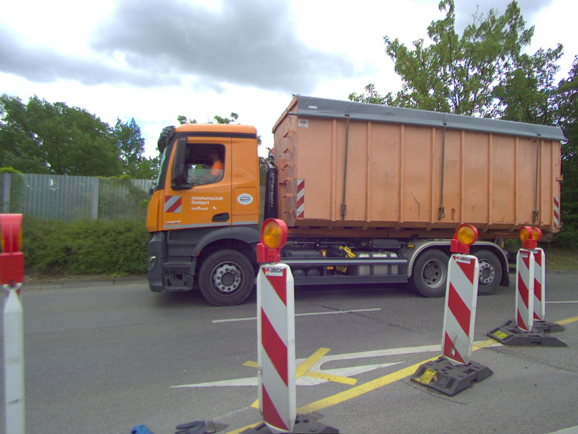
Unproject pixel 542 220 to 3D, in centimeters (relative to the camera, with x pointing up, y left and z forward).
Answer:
(-7, -603, 814)

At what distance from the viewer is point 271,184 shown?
6.66m

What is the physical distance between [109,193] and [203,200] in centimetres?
566

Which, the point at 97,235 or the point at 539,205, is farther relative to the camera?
the point at 97,235

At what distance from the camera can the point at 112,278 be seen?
27.6ft

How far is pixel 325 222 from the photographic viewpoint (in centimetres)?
751

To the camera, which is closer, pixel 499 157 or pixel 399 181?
pixel 399 181

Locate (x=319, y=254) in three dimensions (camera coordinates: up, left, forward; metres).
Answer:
(-0.69, -0.59, 6.79)

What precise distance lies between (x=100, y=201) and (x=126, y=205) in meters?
0.68

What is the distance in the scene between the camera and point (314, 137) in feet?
23.1

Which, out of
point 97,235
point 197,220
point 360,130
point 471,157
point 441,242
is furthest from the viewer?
point 97,235

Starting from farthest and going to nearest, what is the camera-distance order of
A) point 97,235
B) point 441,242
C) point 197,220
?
point 97,235 → point 441,242 → point 197,220

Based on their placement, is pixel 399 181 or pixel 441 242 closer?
pixel 399 181

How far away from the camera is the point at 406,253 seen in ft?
23.7

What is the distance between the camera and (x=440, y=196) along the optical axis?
750 cm

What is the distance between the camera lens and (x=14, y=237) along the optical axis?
8725 millimetres

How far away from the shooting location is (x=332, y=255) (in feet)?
22.5

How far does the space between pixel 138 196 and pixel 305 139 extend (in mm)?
5899

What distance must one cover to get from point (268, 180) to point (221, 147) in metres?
2.41

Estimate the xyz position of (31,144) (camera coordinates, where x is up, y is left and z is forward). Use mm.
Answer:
(5059, 18587, 26813)

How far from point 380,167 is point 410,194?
2.82ft

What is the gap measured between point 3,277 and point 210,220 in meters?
5.03

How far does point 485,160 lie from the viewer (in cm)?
776
